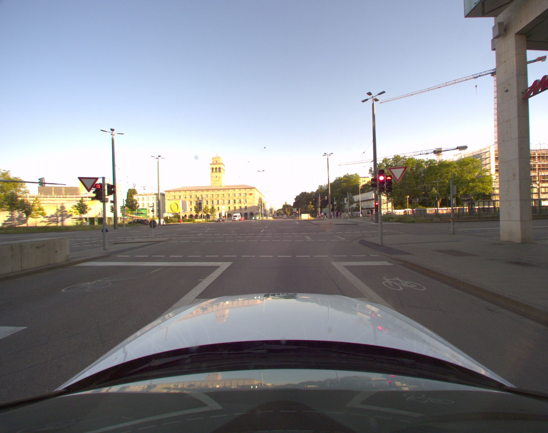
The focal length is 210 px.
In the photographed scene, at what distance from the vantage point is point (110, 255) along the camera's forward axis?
26.1ft

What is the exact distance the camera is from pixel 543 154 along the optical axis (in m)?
67.9

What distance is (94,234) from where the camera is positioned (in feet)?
74.9

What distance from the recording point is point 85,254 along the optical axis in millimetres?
8922

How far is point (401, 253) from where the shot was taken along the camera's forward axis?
7727mm

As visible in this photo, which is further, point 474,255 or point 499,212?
point 499,212

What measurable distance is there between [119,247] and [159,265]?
6455 mm

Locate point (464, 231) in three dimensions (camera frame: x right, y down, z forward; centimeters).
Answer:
(1362, 118, 1497)

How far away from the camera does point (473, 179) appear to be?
2441 inches

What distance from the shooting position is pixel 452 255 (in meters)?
7.25

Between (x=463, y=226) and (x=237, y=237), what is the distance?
65.6ft

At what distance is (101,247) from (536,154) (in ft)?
382

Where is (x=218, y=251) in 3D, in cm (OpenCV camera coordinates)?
(-257, 154, 891)

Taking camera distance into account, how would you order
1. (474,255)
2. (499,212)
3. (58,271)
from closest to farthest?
(58,271) → (474,255) → (499,212)

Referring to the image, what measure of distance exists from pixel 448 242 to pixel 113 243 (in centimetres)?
1940

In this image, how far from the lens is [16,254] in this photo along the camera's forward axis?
542 centimetres

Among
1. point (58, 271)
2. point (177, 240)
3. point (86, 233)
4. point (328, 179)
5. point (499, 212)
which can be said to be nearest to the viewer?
point (58, 271)

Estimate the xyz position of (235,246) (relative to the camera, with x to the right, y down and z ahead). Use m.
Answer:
(-2.11, 1.51, 10.19)

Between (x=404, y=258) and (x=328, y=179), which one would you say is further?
(x=328, y=179)

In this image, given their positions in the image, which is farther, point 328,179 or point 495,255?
point 328,179

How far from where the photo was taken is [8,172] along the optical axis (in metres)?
74.0

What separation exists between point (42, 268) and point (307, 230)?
50.4ft

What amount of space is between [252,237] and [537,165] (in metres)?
108
